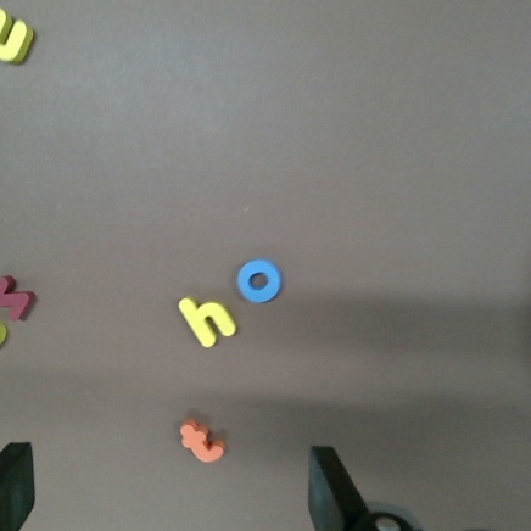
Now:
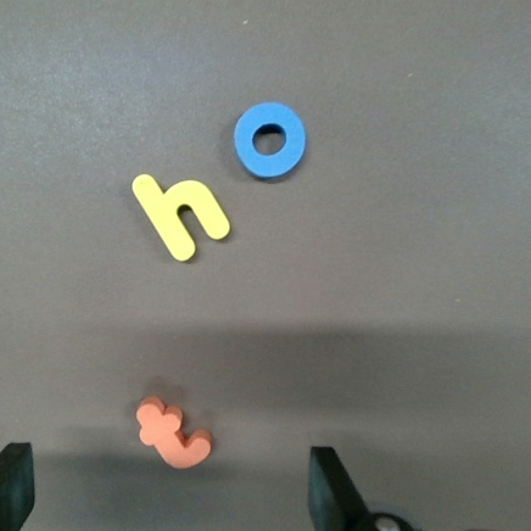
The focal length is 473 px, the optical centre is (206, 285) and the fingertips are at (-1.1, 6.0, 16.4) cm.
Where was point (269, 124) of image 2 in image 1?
[259, 272]
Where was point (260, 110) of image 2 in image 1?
[253, 264]
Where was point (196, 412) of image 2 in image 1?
[216, 429]
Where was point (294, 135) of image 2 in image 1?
[273, 279]
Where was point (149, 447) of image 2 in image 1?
[187, 448]
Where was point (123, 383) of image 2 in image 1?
[172, 410]
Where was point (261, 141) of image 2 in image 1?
[254, 281]
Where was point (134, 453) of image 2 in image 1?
[178, 451]
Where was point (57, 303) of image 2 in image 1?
[134, 365]
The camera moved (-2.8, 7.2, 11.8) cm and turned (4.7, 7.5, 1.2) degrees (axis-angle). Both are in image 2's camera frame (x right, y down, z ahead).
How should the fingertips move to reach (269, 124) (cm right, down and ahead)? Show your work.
In image 1: (259, 272)
Lens distortion: small
Corrected for the turn = (259, 272) rotated by (-4.7, -7.5, -1.2) degrees = (197, 310)
Disparity in y = 310 - 124 = 186 px
Pixels from centre = 310 - 285 = 25 px
Depth = (focal length * move down - pixels from centre * move ahead) / disparity = (473 * 7.2 - 25 * 11.8) / 186 = (3405.6 - 295) / 186 = 3110.6 / 186 = 16.7 cm
Right of the camera = (x - centre x) * depth / focal length = (269 - 206) * 16.7 / 473 = 2.2 cm
Down from the camera = (y - centre y) * depth / focal length = (124 - 285) * 16.7 / 473 = -5.7 cm
From the fingertips = (right, down, depth) - fingertips = (2.2, -5.7, 16.7) - (-1.1, 6.0, 16.4) = (3.3, -11.7, 0.3) cm
Would closing now pinch that exact spot? no
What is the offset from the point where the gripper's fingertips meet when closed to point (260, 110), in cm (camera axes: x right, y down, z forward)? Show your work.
In image 1: (253, 264)
Lens distortion: small
Corrected for the turn = (253, 264) rotated by (-4.7, -7.5, -1.2) degrees = (191, 303)
Disparity in y = 303 - 110 = 193 px
Pixels from centre = 303 - 285 = 18 px
Depth = (focal length * move down - pixels from centre * move ahead) / disparity = (473 * 7.2 - 18 * 11.8) / 193 = (3405.6 - 212.4) / 193 = 3193.2 / 193 = 16.5 cm
Right of the camera = (x - centre x) * depth / focal length = (260 - 206) * 16.5 / 473 = 1.9 cm
Down from the camera = (y - centre y) * depth / focal length = (110 - 285) * 16.5 / 473 = -6.1 cm
From the fingertips = (right, down, depth) - fingertips = (1.9, -6.1, 16.5) - (-1.1, 6.0, 16.4) = (3.0, -12.1, 0.1) cm
Would closing now pinch that exact spot? no
